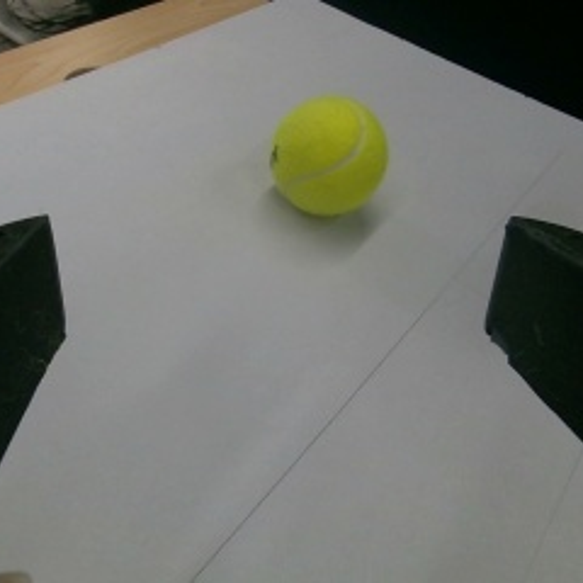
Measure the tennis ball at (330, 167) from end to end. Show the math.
True span ≈ 6.3 cm
Endpoints: (330, 95), (330, 214)
Span in pixels = 214 − 95 = 119 px
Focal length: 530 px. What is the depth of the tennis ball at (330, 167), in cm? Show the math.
Depth = focal length × true span ÷ span in pixels = 530 × 6.3 ÷ 119 = 28.1 cm
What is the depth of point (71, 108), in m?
0.368
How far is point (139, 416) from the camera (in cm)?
22.4
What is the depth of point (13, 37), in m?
1.777
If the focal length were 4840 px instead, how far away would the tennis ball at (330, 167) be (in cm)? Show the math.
Depth = focal length × true span ÷ span in pixels = 4840 × 6.3 ÷ 119 = 256.2 cm
